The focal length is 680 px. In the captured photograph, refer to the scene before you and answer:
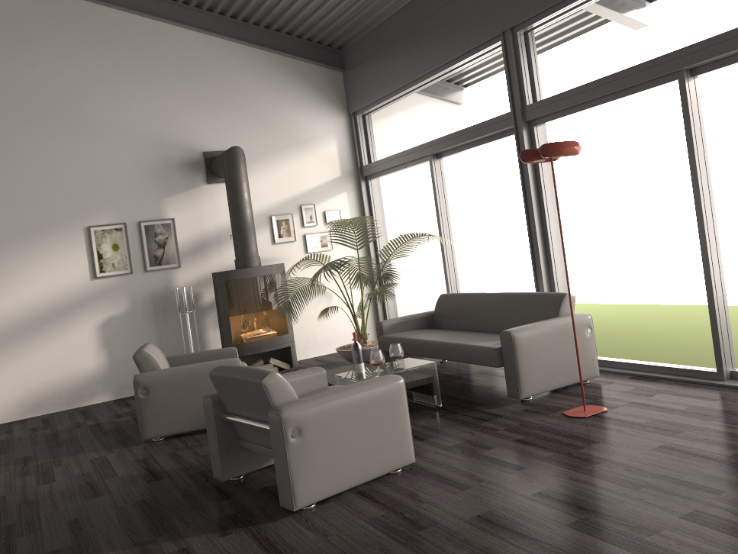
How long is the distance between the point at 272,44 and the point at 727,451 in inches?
273

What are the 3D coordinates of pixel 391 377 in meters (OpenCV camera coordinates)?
(0.13, 0.57, 3.85)

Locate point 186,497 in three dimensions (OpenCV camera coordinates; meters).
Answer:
(-1.04, 1.26, 3.92)

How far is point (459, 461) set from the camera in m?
3.91

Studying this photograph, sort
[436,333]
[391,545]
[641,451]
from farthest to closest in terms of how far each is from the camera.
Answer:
[436,333]
[641,451]
[391,545]

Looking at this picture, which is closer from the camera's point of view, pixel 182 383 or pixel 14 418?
pixel 182 383

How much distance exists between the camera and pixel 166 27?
7.83 m

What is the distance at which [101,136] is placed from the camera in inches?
294

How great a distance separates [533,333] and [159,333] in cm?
450

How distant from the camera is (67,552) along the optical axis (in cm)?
336

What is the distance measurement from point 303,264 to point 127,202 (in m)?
2.10

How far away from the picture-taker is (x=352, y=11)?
7672mm

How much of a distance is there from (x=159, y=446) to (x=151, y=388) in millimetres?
439

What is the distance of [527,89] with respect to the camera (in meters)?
6.03

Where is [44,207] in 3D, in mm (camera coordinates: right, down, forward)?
(-3461, -738, 7184)

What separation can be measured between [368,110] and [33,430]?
521 centimetres

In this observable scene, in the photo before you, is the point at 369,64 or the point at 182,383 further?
the point at 369,64

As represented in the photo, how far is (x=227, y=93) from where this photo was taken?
26.7 feet

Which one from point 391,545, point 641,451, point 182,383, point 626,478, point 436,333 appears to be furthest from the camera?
point 436,333

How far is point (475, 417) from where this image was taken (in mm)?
4773

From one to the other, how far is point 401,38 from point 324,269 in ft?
9.16

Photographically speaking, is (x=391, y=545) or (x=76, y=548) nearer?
(x=391, y=545)

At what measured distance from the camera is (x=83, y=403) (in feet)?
24.0
